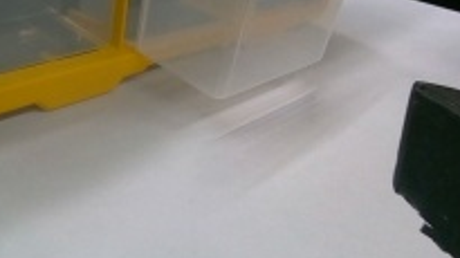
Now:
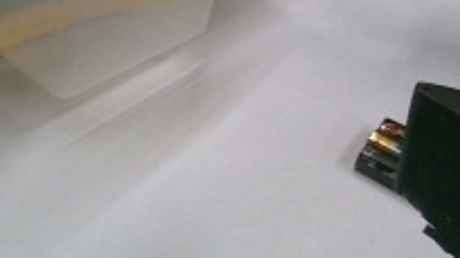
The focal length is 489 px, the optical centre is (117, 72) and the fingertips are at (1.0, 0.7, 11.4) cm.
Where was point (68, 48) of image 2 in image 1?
[227, 58]
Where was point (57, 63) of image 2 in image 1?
[215, 71]
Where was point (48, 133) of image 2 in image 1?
[197, 130]
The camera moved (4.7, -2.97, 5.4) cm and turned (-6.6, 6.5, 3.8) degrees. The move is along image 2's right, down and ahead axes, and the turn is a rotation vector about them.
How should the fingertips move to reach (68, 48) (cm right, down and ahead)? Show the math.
Match in image 1: (227, 58)
Lens distortion: small
Corrected for the turn = (227, 58) rotated by (6.6, -6.5, -3.8) degrees = (168, -3)
Shift in x = 168 - 68 = 100 px
Pixels from centre = 168 - 117 = 51 px
Depth = (focal length * move right - pixels from centre * move ahead) / shift = (489 * 4.7 - 51 * 5.4) / 100 = (2298.3 - 275.4) / 100 = 2022.9 / 100 = 20.2 cm
Right of the camera = (x - centre x) * depth / focal length = (68 - 117) * 20.2 / 489 = -2.0 cm
Down from the camera = (y - centre y) * depth / focal length = (48 - 72) * 20.2 / 489 = -1.0 cm
From the fingertips = (right, down, depth) - fingertips = (-2.0, -1.0, 20.2) - (1.0, 0.7, 11.4) = (-3.0, -1.7, 8.8) cm
Would closing now pinch that exact spot? no
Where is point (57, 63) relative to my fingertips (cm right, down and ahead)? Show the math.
Match in image 1: (215, 71)
Lens distortion: small
Corrected for the turn = (215, 71) rotated by (6.6, -6.5, -3.8) degrees = (157, 10)
Shift in x = 157 - 57 = 100 px
Pixels from centre = 157 - 117 = 40 px
Depth = (focal length * move right - pixels from centre * move ahead) / shift = (489 * 4.7 - 40 * 5.4) / 100 = (2298.3 - 216) / 100 = 2082.3 / 100 = 20.8 cm
Right of the camera = (x - centre x) * depth / focal length = (57 - 117) * 20.8 / 489 = -2.6 cm
Down from the camera = (y - centre y) * depth / focal length = (63 - 72) * 20.8 / 489 = -0.4 cm
From the fingertips = (right, down, depth) - fingertips = (-2.6, -0.4, 20.8) - (1.0, 0.7, 11.4) = (-3.6, -1.1, 9.4) cm
Would closing now pinch that exact spot? no
